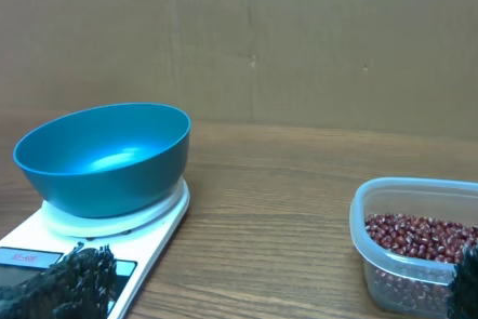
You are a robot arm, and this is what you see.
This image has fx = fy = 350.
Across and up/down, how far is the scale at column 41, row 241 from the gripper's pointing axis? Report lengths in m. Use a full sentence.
Aligning the claw with the scale at column 41, row 241 in the gripper's own frame takes 0.234 m left and 0.155 m down.

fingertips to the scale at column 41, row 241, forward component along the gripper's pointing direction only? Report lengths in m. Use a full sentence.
The forward distance from the fingertips along the gripper's pointing direction to the scale is 0.187 m.

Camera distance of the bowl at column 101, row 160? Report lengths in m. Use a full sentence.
The z-distance from the camera to the bowl at column 101, row 160 is 0.423 m.

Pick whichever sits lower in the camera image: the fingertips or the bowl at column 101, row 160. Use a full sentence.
In the camera image, the fingertips appear lower than the bowl at column 101, row 160.

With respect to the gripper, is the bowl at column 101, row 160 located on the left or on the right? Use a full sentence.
The bowl at column 101, row 160 lies to the gripper's left.

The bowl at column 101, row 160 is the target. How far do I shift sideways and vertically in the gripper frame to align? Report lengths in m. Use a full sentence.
To line the gripper up with the bowl at column 101, row 160 in its own frame, it should move 0.227 m left and 0.128 m down.

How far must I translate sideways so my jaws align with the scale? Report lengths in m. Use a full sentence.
For the fingers to line up with the scale, the hand should shift 0.234 m left.

